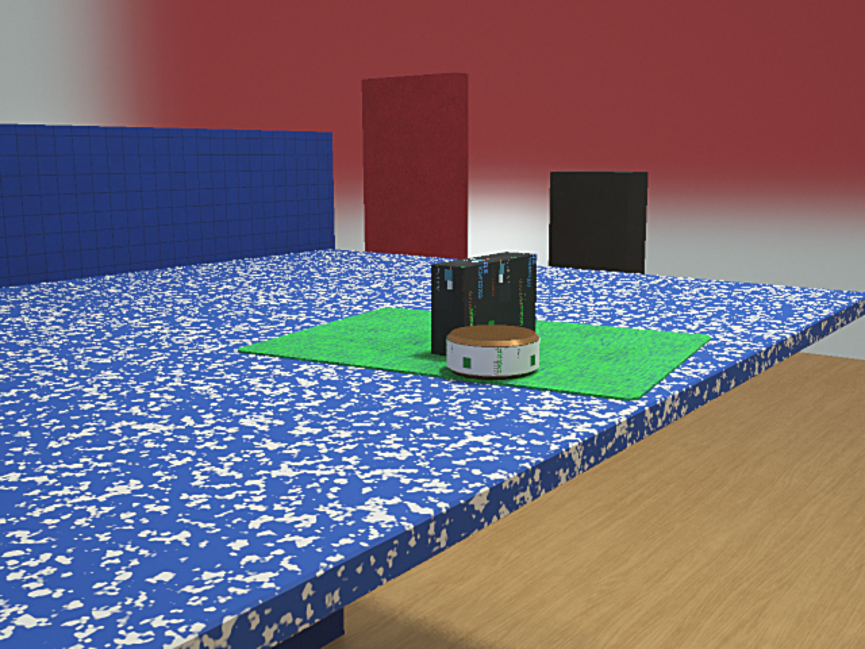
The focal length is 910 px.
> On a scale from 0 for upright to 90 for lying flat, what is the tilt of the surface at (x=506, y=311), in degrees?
approx. 0°
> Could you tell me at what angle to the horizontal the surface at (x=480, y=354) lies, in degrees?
approx. 90°
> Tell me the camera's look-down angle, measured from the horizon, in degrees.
approx. 10°
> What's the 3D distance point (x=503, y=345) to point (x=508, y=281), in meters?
approx. 0.160m
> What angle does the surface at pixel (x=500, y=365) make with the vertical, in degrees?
approx. 0°
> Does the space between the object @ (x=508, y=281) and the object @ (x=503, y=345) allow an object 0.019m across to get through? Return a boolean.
false
